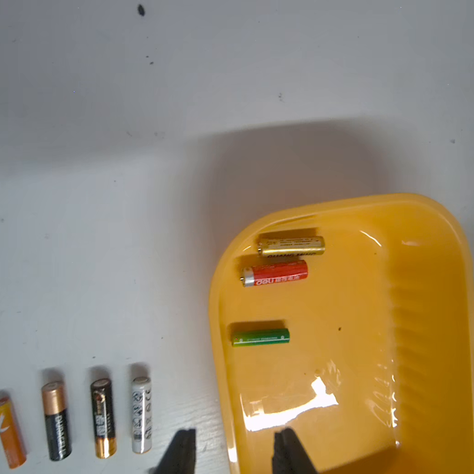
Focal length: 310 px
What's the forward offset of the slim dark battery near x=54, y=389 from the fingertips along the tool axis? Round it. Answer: 9 cm
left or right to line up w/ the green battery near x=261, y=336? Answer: right
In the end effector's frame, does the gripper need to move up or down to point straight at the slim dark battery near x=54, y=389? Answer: down
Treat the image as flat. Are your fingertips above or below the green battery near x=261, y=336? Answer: below
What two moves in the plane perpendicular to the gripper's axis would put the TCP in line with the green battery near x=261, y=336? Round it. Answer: right 2 cm, then down 6 cm
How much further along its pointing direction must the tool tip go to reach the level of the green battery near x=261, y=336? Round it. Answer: 12 cm
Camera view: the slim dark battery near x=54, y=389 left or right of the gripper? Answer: left
